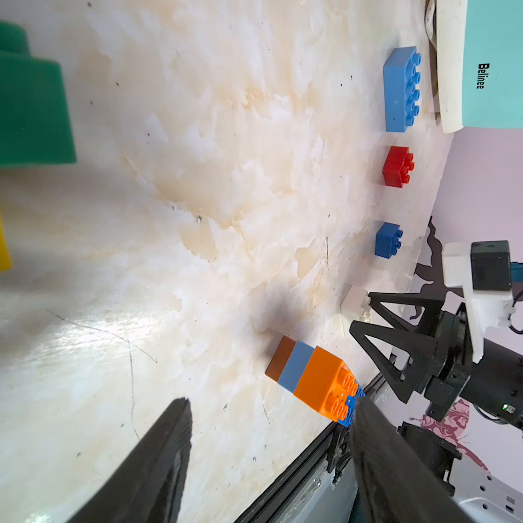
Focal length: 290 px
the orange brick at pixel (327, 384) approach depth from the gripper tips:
56 millimetres.
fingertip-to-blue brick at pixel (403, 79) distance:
279 millimetres.
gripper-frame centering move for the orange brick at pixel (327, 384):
Right by 35 millimetres and down by 53 millimetres.
